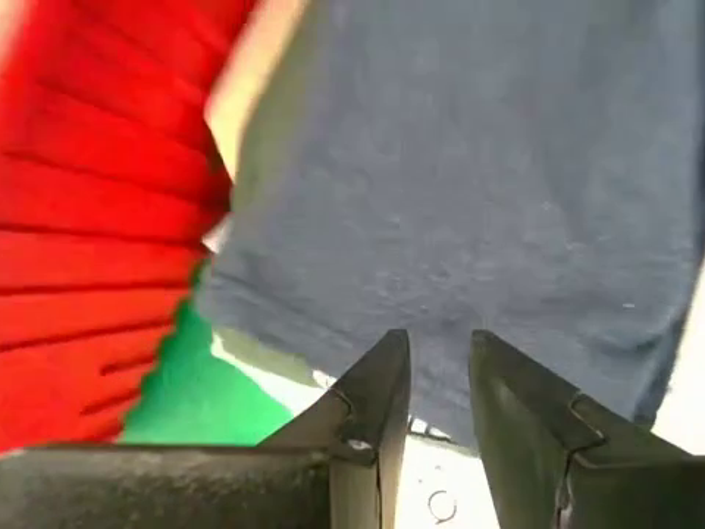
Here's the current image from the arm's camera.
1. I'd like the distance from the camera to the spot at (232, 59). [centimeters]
27.2
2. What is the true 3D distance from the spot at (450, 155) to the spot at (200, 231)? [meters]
0.212
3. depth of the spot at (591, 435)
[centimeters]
5.8
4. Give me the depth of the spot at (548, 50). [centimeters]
18.6
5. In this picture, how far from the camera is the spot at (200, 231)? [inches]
13.5
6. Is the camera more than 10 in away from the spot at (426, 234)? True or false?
False.
